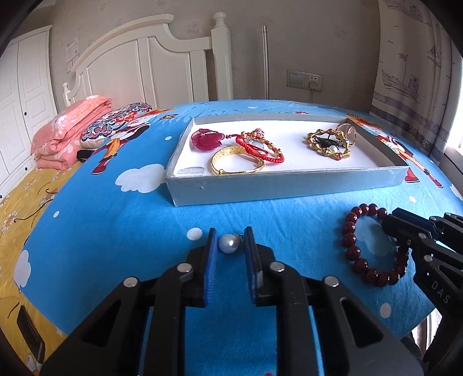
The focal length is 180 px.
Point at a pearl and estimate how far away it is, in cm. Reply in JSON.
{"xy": [229, 243], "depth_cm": 11.7}
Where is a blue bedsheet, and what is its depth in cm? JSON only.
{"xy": [110, 234], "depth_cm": 13.6}
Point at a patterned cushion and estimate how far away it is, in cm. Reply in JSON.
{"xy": [115, 120], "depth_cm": 55.4}
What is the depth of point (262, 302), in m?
0.064
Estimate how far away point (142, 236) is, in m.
0.136
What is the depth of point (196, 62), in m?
0.693
